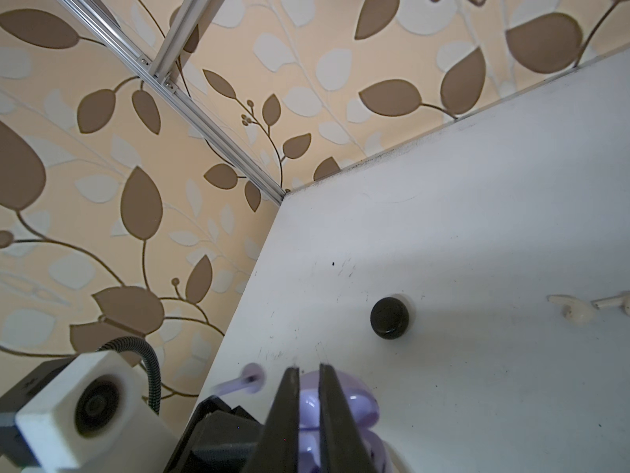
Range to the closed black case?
The closed black case sits about 32.8 cm away.
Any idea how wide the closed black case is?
4.8 cm, roughly.
